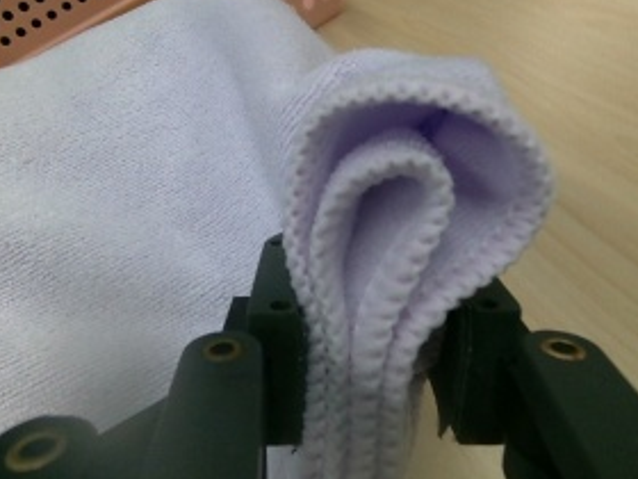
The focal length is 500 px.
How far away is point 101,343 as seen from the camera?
5.17 inches

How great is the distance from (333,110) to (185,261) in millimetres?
98

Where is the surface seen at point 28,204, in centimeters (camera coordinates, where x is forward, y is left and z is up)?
(15.1, 8.9, 1.1)

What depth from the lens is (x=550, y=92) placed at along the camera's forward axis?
269 mm

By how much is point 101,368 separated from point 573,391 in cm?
11.1

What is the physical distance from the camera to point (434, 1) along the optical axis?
1.117ft

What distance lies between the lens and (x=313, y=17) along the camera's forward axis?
35.0 centimetres

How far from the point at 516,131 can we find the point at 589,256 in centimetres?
17.2

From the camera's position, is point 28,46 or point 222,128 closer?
point 222,128

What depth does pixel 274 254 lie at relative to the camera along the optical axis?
9.8cm

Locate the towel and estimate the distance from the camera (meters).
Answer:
(42, 217), 0.148 meters

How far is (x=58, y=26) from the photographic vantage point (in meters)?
0.428

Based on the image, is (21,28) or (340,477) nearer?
(340,477)

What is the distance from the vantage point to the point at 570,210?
0.740ft

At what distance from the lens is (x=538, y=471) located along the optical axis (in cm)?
6.5

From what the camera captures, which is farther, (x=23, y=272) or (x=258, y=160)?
(x=258, y=160)

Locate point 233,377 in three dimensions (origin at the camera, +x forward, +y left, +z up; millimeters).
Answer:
(64, 11, -18)

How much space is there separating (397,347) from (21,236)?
4.59 inches
